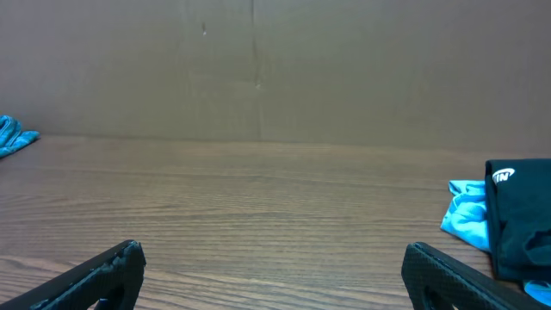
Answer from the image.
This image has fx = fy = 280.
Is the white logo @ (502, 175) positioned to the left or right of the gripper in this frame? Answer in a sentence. Aligning the TCP with the white logo @ (502, 175) requires a shift to the right.
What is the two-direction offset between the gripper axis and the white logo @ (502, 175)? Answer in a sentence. To line the gripper up with the white logo @ (502, 175) in its own frame, it should move 29.0 centimeters right and 9.9 centimeters down.
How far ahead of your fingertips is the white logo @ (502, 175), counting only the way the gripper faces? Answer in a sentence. Moving straight along its axis, the tool tip reaches the level of the white logo @ (502, 175) after 23.9 centimeters.
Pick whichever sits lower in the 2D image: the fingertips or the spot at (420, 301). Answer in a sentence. The spot at (420, 301) is lower in the 2D image.
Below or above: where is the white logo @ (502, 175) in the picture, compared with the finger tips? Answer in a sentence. The white logo @ (502, 175) appears above the finger tips in the picture.
